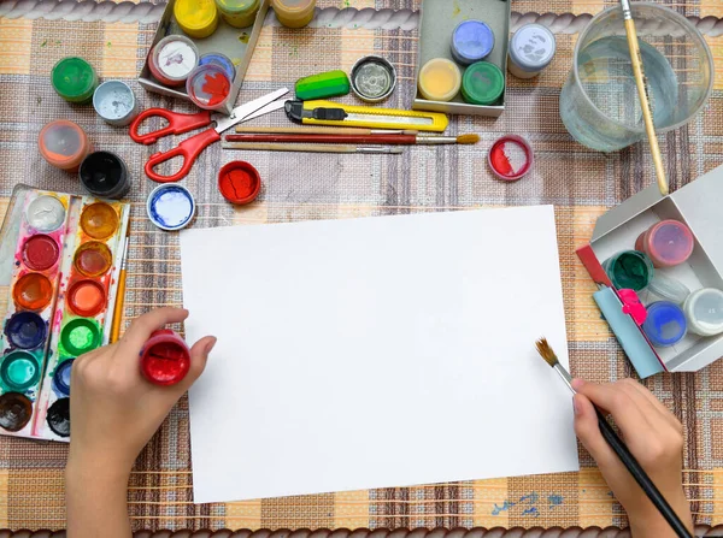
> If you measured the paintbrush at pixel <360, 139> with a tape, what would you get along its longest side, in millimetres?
200 millimetres.
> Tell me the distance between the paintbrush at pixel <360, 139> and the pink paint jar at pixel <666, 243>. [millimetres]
249 millimetres.
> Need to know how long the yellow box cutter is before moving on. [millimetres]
129 millimetres.
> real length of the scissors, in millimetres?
126 millimetres.
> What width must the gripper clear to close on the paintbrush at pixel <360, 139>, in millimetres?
6 millimetres.
